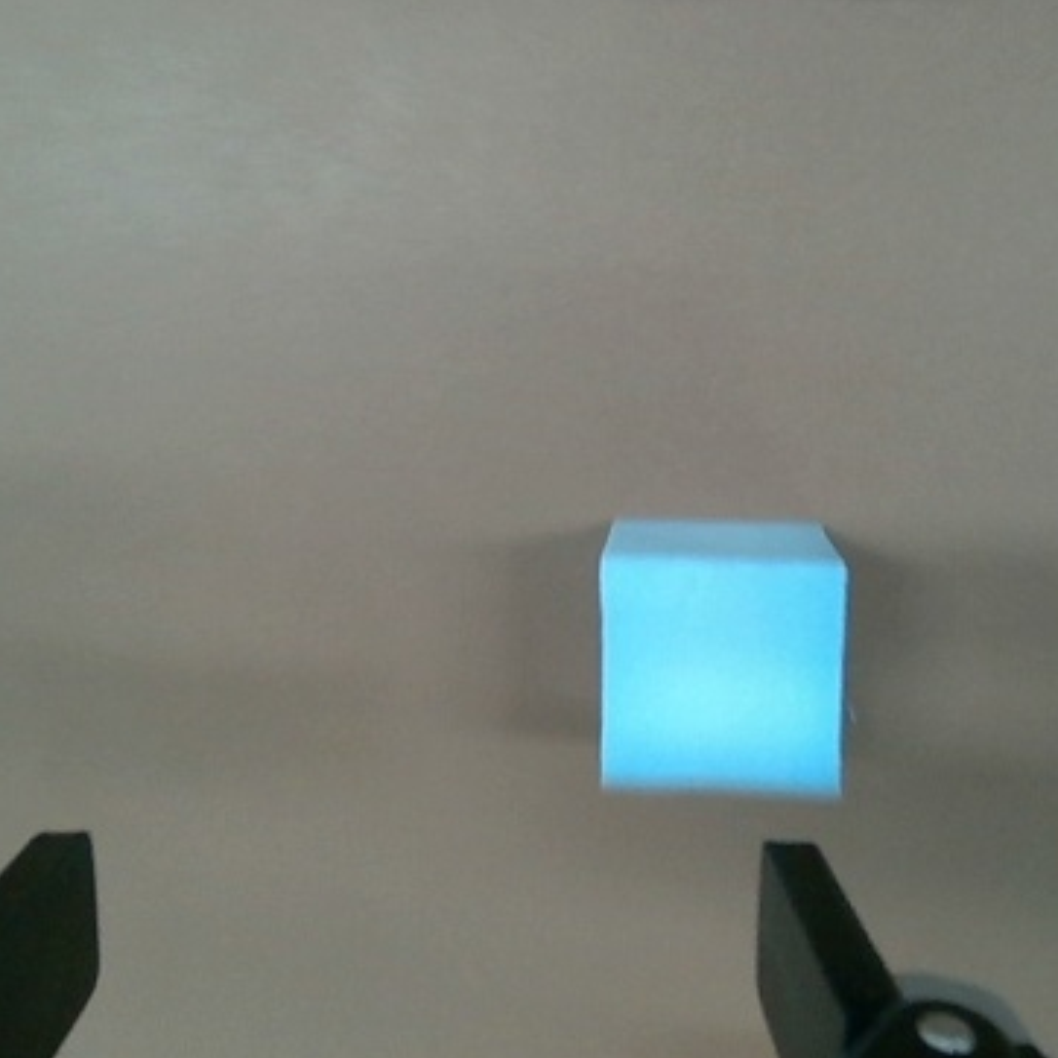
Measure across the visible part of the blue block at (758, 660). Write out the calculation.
Physical span ≈ 6.1 cm
Edge pixels: (600, 660), (846, 660)
Apparent span = 846 − 600 = 246 px
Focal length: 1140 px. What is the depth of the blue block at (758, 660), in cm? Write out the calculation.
Distance from the camera = focal length × physical span ÷ apparent span = 1140 × 6.1 ÷ 246 = 28.3 cm
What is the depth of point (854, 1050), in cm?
10.8
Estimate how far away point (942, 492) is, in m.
0.328
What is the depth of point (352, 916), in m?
0.371
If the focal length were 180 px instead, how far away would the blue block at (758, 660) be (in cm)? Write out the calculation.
Distance from the camera = focal length × physical span ÷ apparent span = 180 × 6.1 ÷ 246 = 4.5 cm
